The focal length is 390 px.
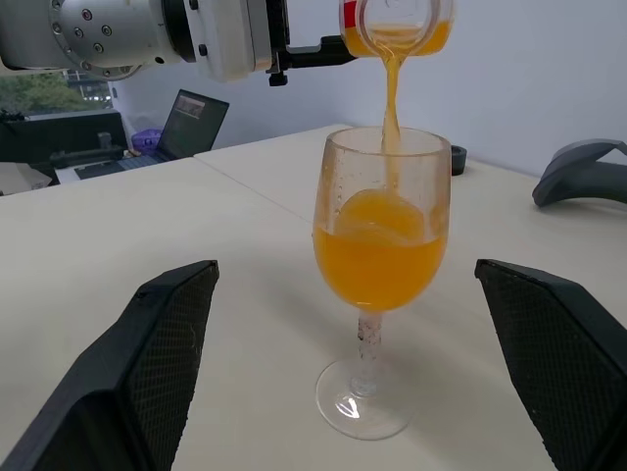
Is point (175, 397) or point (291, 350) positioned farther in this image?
point (291, 350)

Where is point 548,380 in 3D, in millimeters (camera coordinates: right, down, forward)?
(46, 28, 73)

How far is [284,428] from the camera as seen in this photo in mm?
230

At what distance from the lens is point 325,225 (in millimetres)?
188

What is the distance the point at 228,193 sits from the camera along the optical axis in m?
0.55

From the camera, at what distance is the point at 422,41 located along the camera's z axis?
172mm

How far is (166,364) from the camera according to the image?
0.07m

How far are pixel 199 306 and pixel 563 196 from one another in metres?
0.51

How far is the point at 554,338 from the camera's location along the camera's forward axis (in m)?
0.07

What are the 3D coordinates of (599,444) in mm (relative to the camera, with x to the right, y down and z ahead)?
(46, 33, 61)

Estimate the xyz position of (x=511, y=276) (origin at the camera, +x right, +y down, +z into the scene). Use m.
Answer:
(0.046, 0.009, 0.087)

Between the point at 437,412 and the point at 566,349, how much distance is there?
7.73 inches

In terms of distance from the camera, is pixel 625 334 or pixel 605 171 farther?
pixel 605 171

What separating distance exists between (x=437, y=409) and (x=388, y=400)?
3.0cm

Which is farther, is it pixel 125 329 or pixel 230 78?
pixel 230 78

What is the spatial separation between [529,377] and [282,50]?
214mm

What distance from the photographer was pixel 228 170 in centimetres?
64.3

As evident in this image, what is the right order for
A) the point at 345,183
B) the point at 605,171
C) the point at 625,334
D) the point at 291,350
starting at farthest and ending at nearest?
the point at 605,171
the point at 291,350
the point at 345,183
the point at 625,334

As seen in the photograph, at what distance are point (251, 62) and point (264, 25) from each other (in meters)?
0.02

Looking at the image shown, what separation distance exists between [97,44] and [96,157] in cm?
89.9

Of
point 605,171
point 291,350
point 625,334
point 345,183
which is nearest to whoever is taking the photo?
point 625,334

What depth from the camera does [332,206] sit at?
0.601 ft

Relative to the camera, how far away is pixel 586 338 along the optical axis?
0.06 meters
